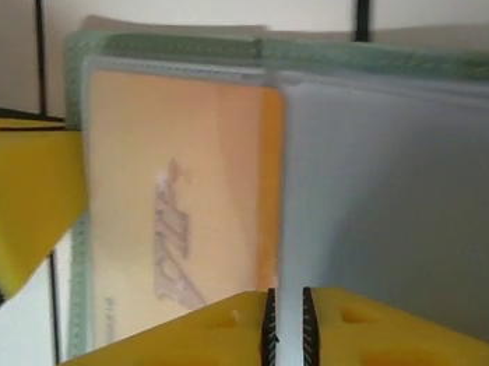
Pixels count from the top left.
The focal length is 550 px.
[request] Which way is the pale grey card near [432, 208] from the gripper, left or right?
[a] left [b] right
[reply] [b] right
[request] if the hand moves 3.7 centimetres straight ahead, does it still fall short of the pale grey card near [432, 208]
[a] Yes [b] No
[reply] [b] No
